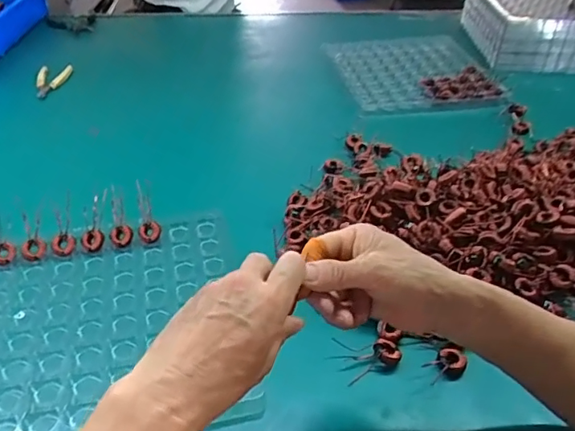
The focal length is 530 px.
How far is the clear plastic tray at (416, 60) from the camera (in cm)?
109.5
